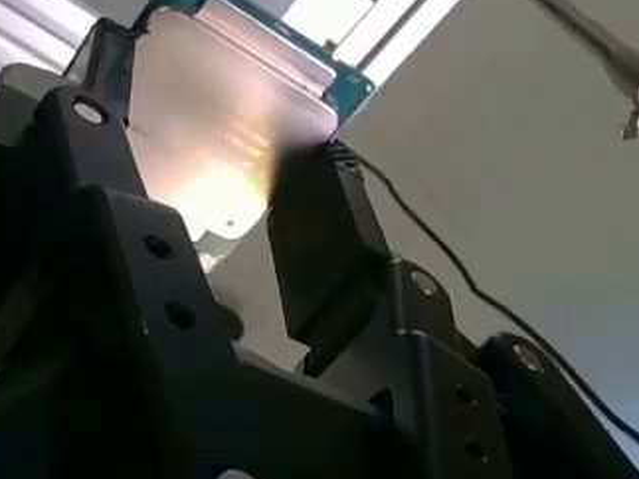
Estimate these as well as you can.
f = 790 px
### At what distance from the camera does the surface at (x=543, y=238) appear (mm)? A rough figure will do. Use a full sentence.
In this image, the depth of the surface at (x=543, y=238) is roughly 1650 millimeters.

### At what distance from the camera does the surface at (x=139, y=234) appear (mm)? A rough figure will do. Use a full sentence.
In this image, the depth of the surface at (x=139, y=234) is roughly 84 millimeters.

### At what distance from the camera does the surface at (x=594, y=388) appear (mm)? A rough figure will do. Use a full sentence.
In this image, the depth of the surface at (x=594, y=388) is roughly 1953 millimeters.

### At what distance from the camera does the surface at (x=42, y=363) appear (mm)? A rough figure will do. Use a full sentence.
In this image, the depth of the surface at (x=42, y=363) is roughly 76 millimeters.

